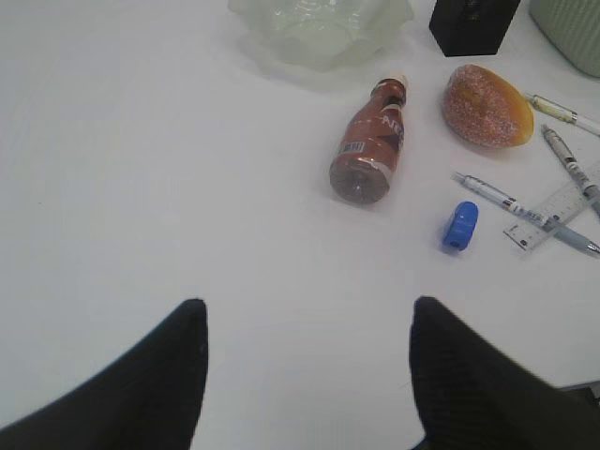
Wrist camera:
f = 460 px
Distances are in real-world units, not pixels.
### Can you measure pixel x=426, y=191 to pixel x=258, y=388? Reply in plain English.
~244 millimeters

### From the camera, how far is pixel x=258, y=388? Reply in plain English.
It's 332 millimeters away.

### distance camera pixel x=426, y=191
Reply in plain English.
The depth is 453 millimeters.

